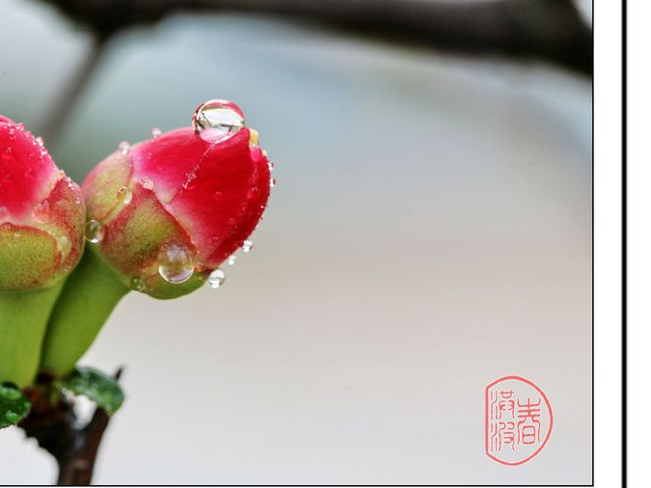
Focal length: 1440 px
depth reading for the flower bud at 179,201:
11.5 cm
farther from lens, point 13,201 or point 504,421:
Point 504,421
measured depth of the flower cluster:
11.8 cm
measured depth of point 517,421:
16.8 cm
depth at point 203,173:
11.4 cm
estimated 3D distance, point 13,201 to the flower cluster at 114,212:
0.9 cm
